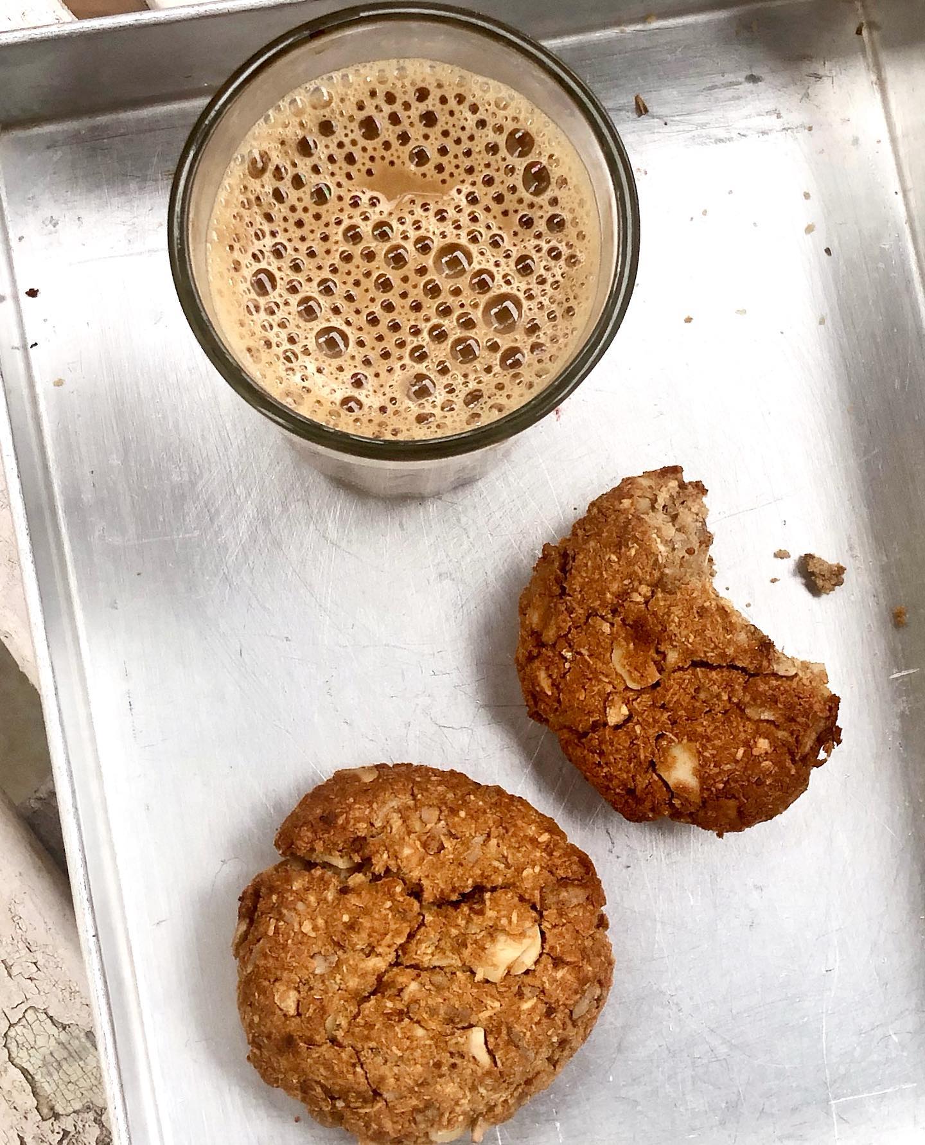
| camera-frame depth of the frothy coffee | 267 mm |
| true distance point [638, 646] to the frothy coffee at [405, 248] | 75 mm |
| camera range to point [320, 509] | 305 mm |
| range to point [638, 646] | 278 mm |
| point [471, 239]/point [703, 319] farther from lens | point [703, 319] |
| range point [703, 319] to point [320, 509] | 78 mm |
